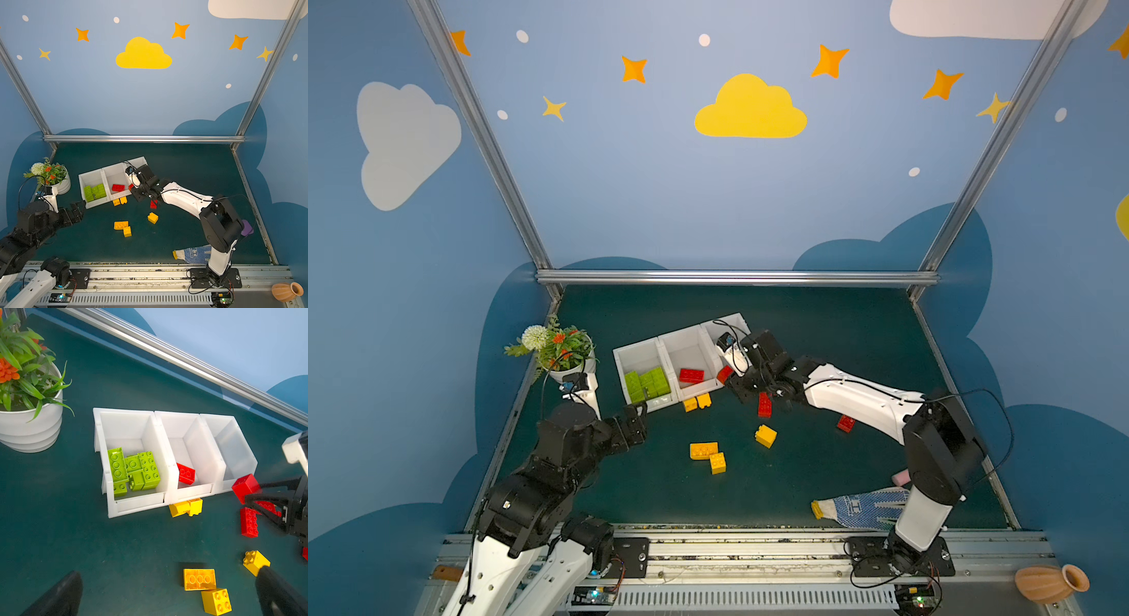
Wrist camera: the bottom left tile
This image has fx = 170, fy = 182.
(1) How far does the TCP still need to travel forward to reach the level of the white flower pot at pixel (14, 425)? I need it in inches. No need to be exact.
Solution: 7
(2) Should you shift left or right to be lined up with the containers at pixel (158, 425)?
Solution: left
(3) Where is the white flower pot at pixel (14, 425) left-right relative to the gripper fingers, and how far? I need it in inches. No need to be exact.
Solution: left by 8
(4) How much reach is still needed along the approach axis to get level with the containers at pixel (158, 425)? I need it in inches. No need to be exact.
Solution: 12
